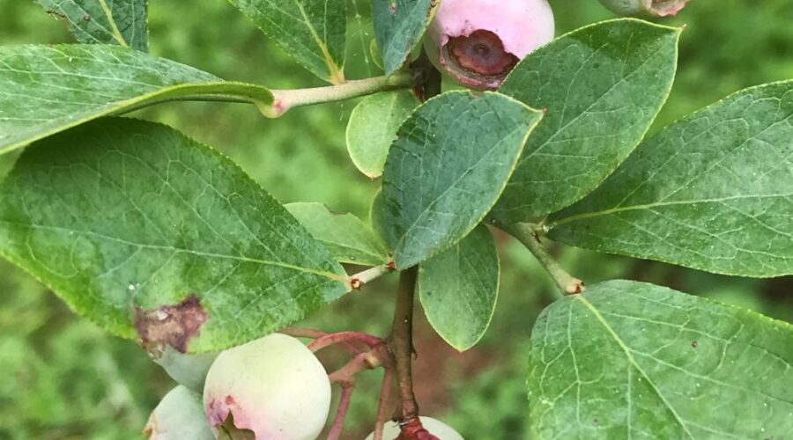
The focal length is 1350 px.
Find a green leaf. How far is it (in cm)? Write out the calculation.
Position in the image: (587, 109)
Edge pixels: (507, 222), (647, 23)
Span in pixels = √((647 − 507)² + (222 − 23)²) = 243 px
Physical span ≈ 2.5 cm
Distance from the camera = focal length × physical span / span in pixels = 1350 × 2.5 / 243 = 13.9 cm
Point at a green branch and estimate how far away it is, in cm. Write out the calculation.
Position in the image: (336, 91)
Edge pixels: (262, 109), (413, 79)
Span in pixels = √((413 − 262)² + (109 − 79)²) = 154 px
Physical span ≈ 1.8 cm
Distance from the camera = focal length × physical span / span in pixels = 1350 × 1.8 / 154 = 15.8 cm
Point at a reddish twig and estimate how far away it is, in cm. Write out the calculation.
Position in the image: (404, 345)
Edge pixels: (404, 271), (406, 424)
Span in pixels = √((406 − 404)² + (424 − 271)²) = 153 px
Physical span ≈ 1.7 cm
Distance from the camera = focal length × physical span / span in pixels = 1350 × 1.7 / 153 = 15.0 cm
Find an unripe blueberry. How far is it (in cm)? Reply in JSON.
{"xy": [186, 367], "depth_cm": 15.1}
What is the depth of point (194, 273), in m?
0.132
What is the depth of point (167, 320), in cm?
13.0
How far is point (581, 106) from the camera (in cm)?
13.9
